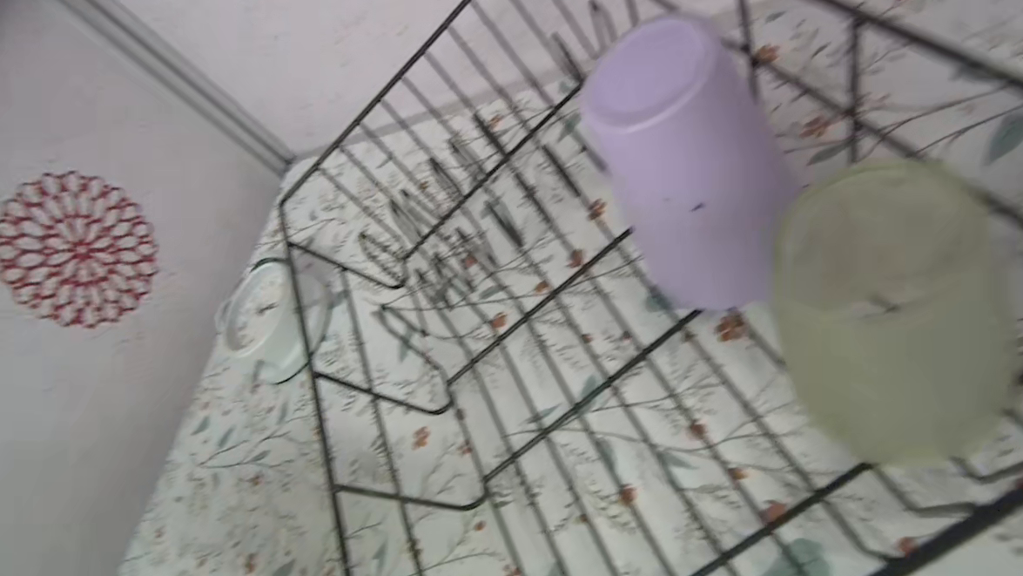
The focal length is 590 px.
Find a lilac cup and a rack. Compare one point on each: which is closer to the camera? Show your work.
Lilac cup: pixel (706, 187), depth: about 25.9 cm
Rack: pixel (677, 521), depth: about 31.9 cm
Compare the depths: 25.9 < 31.9
Closer to the camera: lilac cup
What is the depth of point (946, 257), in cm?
16.8
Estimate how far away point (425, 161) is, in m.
0.613
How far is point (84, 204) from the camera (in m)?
0.693
